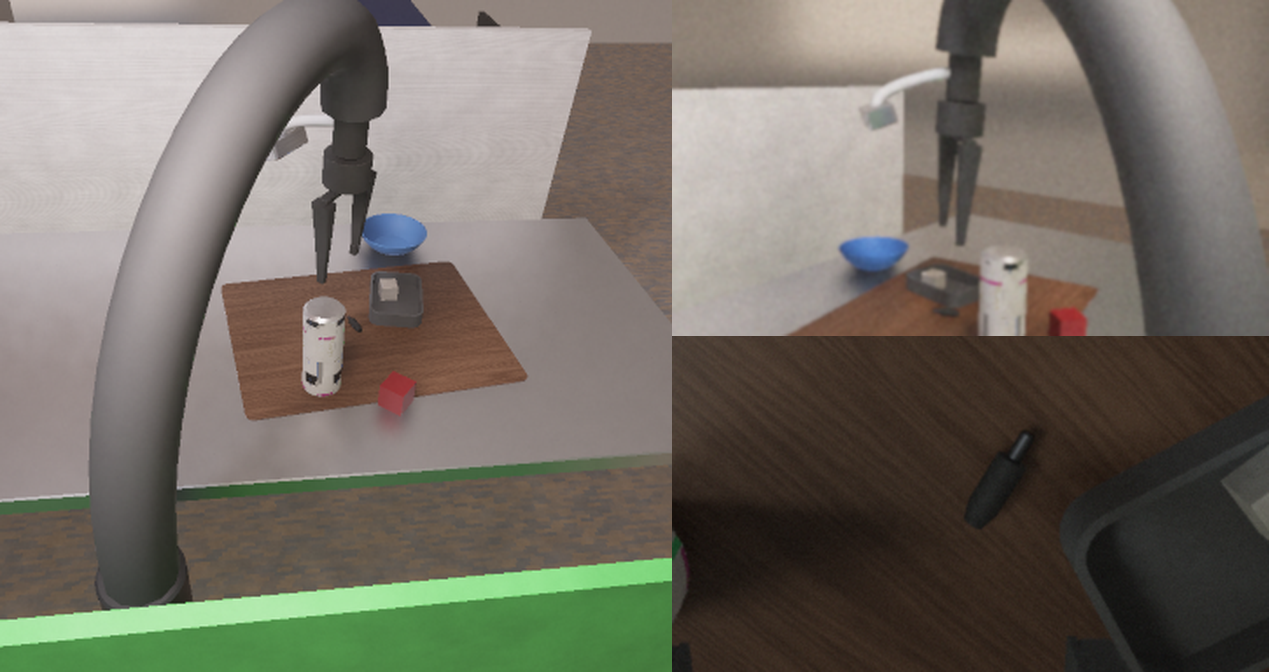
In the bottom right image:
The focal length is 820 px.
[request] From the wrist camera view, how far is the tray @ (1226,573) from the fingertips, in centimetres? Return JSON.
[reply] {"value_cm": 18.5}
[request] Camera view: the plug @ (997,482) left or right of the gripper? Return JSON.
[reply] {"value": "right"}
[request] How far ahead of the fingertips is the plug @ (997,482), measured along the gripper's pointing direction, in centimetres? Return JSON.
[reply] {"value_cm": 11.8}
